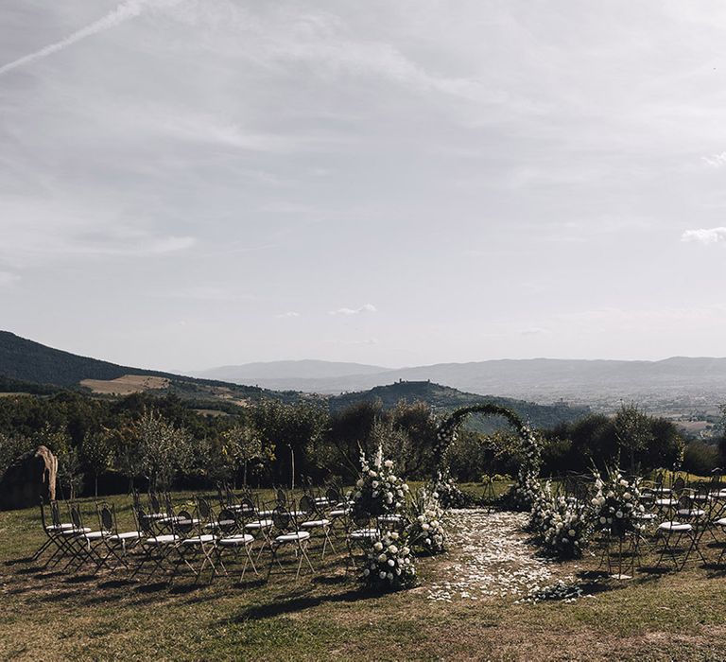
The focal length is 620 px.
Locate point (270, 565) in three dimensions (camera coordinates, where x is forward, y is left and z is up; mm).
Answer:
(10750, 1596, -4050)

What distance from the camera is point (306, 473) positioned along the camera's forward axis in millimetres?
27359

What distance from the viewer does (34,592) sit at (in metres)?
10.4

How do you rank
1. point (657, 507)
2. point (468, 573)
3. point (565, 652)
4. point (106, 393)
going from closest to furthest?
point (565, 652) < point (468, 573) < point (657, 507) < point (106, 393)

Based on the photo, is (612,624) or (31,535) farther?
(31,535)

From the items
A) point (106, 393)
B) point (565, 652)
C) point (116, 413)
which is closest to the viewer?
point (565, 652)

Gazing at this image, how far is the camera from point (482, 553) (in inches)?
479

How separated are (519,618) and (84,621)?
5.87 m

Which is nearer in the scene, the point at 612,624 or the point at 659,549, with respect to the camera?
the point at 612,624

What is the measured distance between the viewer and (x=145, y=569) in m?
11.4

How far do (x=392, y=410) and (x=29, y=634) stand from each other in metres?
27.1

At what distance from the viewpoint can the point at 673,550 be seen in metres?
11.4

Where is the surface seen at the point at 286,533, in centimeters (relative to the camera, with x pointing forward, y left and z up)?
(1183, 145, -386)

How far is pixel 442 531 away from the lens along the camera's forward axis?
12273 millimetres

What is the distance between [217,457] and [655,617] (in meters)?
19.9

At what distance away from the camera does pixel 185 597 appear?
9602 millimetres

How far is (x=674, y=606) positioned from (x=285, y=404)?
22577 mm

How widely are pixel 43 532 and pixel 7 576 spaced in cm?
476

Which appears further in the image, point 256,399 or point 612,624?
point 256,399

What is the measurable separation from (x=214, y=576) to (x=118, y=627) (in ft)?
8.39

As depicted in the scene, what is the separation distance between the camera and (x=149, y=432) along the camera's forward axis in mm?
23344

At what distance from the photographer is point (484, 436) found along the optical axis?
3003 cm

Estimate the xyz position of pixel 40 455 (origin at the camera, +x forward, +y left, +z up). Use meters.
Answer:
(21.95, 11.41, -4.39)
